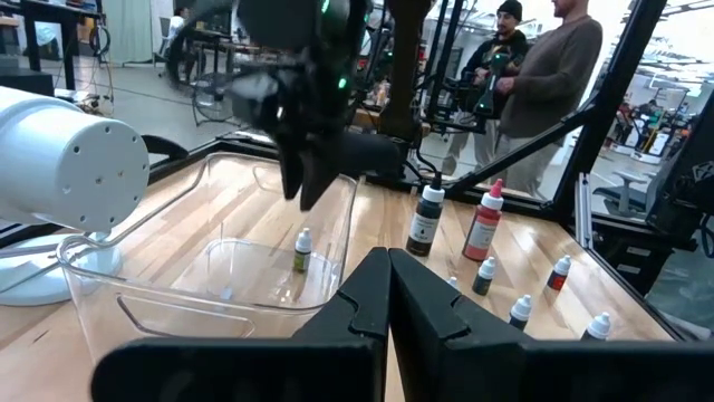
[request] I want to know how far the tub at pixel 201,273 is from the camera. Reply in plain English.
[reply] The tub at pixel 201,273 has a depth from the camera of 385mm.
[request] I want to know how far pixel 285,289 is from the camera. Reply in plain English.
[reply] Pixel 285,289 has a depth from the camera of 382mm.
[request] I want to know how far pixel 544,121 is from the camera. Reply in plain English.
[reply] Pixel 544,121 has a depth from the camera of 1670mm.
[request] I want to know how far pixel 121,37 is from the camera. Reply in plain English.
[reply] Pixel 121,37 has a depth from the camera of 4282mm.
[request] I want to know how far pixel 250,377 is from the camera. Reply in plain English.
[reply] Pixel 250,377 has a depth from the camera of 34mm.
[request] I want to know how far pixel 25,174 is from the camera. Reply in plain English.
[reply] Pixel 25,174 has a depth from the camera of 246mm.
